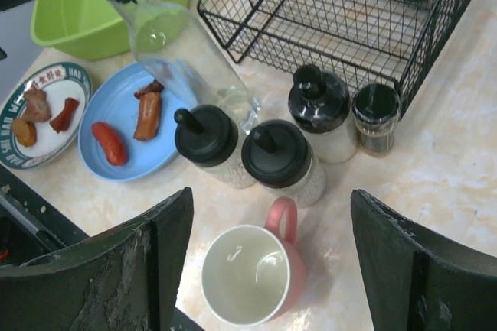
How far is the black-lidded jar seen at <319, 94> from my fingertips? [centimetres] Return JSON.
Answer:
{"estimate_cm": 16.5}
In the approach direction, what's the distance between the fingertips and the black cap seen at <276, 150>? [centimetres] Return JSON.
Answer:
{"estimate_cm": 11.0}
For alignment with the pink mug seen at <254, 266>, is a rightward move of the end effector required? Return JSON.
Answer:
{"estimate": false}
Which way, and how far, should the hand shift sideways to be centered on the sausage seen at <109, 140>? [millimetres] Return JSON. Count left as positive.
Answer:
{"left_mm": 242}
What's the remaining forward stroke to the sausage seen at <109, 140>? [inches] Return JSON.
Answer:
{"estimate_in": 9.4}
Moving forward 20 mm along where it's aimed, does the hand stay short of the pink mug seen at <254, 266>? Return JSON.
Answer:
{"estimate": true}
